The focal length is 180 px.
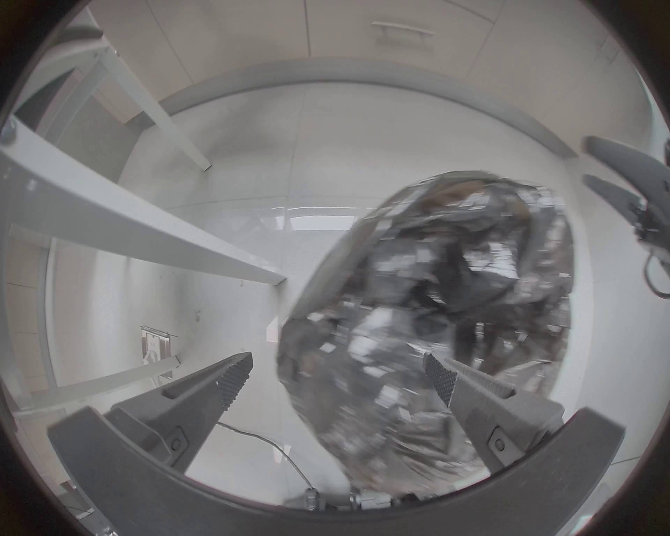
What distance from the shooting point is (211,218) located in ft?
1.165

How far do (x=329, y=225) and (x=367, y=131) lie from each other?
28.0 centimetres

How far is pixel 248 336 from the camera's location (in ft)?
1.042

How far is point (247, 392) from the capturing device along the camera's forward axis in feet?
0.973

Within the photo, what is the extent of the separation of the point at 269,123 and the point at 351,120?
223 millimetres

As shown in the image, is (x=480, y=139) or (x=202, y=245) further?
(x=480, y=139)

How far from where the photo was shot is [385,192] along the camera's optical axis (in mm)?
360

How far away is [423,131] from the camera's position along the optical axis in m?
0.388

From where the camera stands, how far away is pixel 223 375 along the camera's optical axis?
6.6 cm

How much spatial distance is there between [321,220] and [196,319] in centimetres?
33.9

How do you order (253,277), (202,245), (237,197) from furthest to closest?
(237,197), (253,277), (202,245)

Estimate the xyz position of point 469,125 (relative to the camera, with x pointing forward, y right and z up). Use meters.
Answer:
(0.398, 0.431, 0.463)

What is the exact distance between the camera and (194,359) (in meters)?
0.307

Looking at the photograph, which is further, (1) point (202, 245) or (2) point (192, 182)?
(2) point (192, 182)

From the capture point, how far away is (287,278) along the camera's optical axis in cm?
33.4

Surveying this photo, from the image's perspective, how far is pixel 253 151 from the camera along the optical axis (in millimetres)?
380

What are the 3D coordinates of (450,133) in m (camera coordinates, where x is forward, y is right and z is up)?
(0.390, 0.335, 0.395)

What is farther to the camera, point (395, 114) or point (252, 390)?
point (395, 114)

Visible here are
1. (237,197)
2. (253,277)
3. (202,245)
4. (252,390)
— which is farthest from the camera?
(237,197)

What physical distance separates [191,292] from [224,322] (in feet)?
0.354

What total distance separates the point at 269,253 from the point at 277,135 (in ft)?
1.036

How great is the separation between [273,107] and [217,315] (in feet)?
1.898

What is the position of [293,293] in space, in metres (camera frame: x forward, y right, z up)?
(0.330, -0.078, -0.044)
